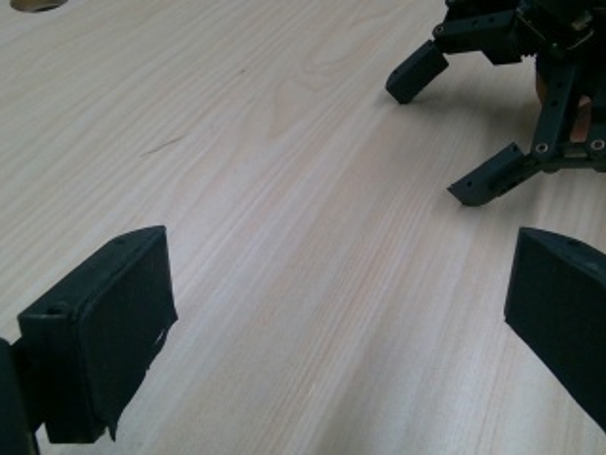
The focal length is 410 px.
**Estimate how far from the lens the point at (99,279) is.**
~7.0 cm

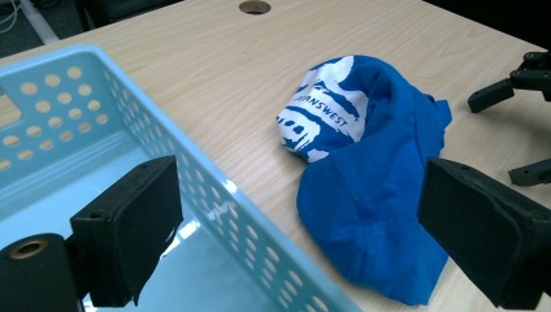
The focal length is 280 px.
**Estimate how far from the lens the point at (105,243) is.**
~6.1 cm

